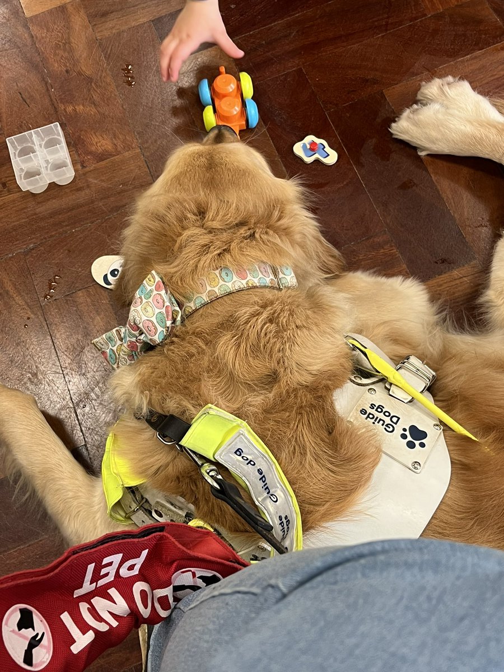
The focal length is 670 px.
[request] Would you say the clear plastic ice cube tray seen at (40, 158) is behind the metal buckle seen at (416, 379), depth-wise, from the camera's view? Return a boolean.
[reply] true
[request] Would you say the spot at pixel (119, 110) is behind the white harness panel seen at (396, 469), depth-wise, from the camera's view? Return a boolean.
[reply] true
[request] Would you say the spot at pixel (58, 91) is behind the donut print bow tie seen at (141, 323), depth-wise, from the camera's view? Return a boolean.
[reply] true
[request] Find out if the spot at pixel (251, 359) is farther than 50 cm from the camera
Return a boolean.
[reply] true
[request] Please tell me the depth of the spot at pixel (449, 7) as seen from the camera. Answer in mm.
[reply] 1102 mm
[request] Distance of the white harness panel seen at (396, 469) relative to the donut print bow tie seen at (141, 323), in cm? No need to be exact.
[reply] 31 cm
